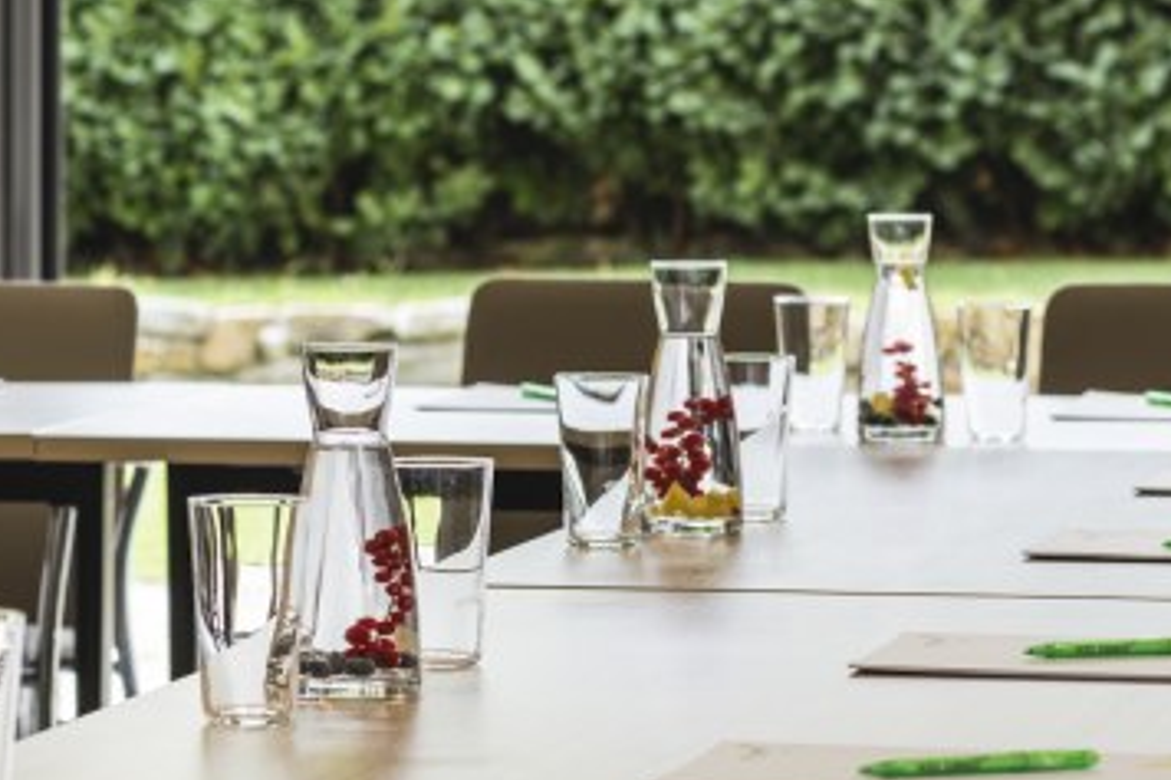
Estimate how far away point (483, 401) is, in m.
4.506
